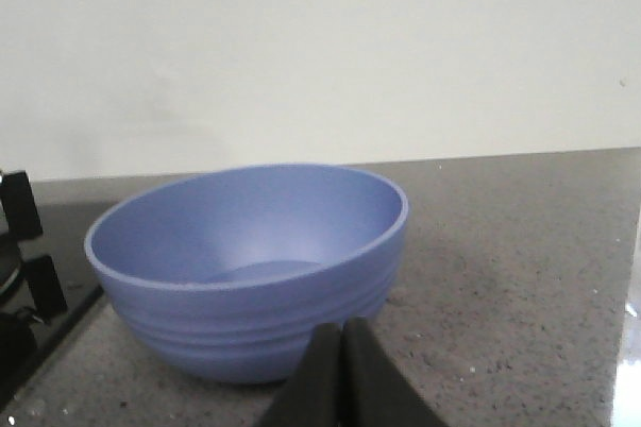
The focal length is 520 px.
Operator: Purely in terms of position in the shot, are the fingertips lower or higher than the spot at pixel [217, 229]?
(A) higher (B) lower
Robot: (B)
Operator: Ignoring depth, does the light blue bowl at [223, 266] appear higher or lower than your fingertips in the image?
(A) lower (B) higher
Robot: (B)
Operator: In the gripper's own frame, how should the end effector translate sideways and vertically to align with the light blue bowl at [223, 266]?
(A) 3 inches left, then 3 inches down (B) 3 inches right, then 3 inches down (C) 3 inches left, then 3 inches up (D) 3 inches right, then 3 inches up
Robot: (A)
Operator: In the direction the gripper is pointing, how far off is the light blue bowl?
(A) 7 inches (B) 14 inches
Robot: (A)
